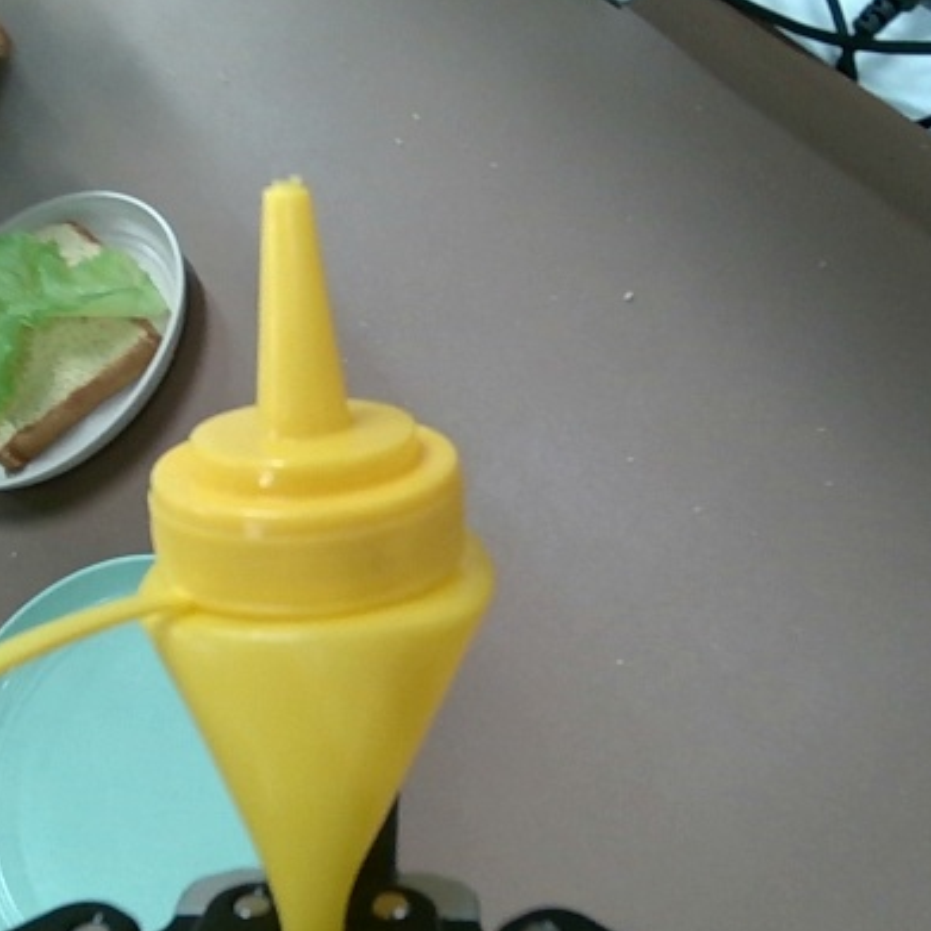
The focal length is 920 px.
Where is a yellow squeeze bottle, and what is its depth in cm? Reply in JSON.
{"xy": [317, 553], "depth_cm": 10.3}
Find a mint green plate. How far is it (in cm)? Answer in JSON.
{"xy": [75, 786], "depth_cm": 42.2}
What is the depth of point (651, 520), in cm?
38.6
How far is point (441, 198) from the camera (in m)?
0.50
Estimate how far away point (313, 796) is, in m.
0.11
